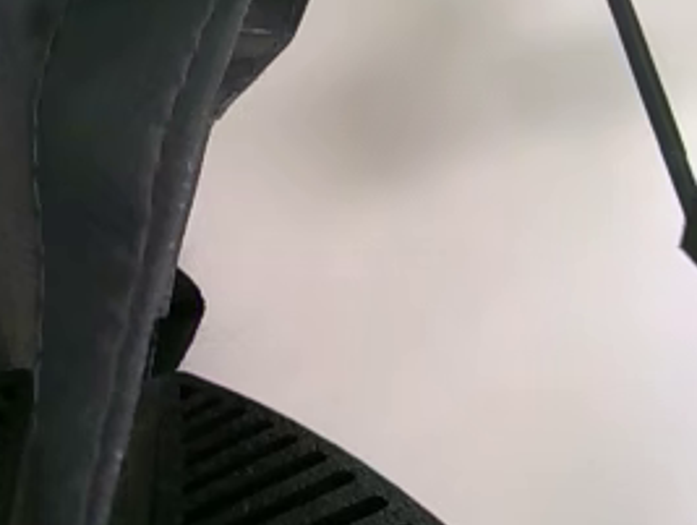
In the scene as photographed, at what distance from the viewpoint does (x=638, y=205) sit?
509mm

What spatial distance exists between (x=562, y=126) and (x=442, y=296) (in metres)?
0.117

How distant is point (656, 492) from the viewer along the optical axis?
47.2cm

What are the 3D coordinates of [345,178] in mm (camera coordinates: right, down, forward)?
(-2, -32, 405)

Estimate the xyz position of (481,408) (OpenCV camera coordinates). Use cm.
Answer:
(5.2, 5.9, 42.0)

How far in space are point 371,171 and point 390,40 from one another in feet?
0.200

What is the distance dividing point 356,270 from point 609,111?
181 millimetres

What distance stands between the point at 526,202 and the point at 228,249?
15.3cm

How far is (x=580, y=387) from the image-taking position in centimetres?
45.6

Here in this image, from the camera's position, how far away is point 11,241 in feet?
0.741

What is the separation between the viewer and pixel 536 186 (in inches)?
18.47

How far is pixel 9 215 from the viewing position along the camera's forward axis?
0.226m

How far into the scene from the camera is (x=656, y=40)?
551 mm

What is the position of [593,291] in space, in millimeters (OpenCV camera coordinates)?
(107, 13, 476)

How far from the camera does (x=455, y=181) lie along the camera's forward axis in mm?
440

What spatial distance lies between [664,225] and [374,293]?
0.183 meters

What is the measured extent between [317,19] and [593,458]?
21.7 centimetres

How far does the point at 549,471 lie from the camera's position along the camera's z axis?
1.426 feet
